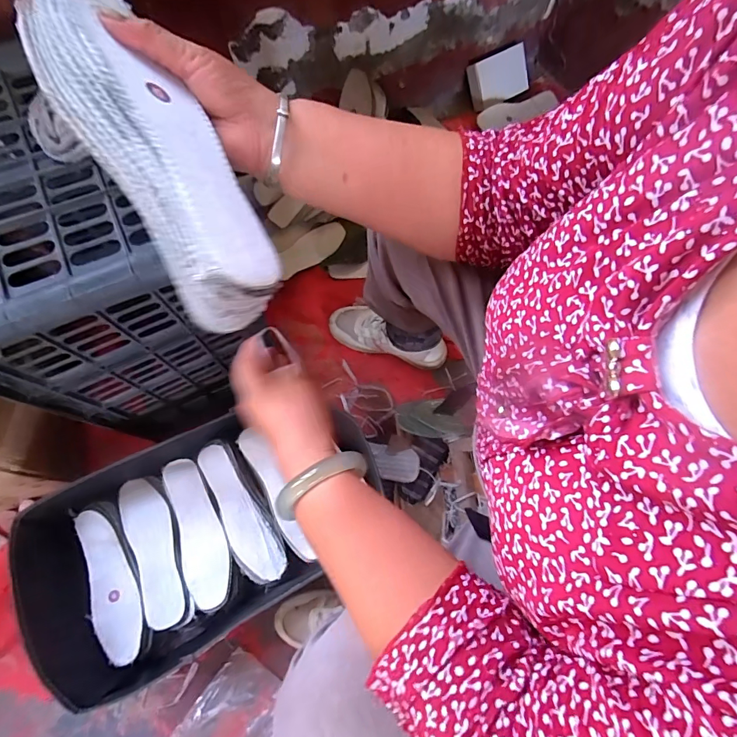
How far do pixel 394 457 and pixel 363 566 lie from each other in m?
0.479

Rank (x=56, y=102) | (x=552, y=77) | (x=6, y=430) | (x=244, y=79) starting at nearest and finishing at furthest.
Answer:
(x=56, y=102) → (x=244, y=79) → (x=6, y=430) → (x=552, y=77)

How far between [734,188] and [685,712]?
0.208m

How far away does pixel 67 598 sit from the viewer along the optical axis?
58.7 centimetres

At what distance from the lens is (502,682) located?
0.229 meters

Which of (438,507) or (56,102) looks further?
(438,507)

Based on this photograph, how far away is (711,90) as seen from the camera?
0.583ft

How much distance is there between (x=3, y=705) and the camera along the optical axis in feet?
2.111

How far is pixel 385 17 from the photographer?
776 millimetres

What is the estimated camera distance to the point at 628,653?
7.16 inches

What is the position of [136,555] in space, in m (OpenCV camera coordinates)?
(-0.345, 0.279, 0.610)

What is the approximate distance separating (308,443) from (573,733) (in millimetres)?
210

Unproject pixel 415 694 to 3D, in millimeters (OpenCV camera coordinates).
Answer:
(27, 188, 236)

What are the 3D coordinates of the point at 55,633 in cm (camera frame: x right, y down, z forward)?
(-41.8, 35.4, 54.6)

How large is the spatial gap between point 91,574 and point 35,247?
494 millimetres

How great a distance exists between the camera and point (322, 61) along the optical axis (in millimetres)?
783

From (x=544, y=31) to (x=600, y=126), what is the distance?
1.135 metres

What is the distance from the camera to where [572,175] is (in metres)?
0.269

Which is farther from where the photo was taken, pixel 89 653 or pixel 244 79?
pixel 89 653

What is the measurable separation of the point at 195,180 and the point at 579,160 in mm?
239

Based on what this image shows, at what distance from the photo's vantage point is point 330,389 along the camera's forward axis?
0.807 m

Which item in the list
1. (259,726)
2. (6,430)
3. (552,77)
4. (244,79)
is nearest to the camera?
(244,79)
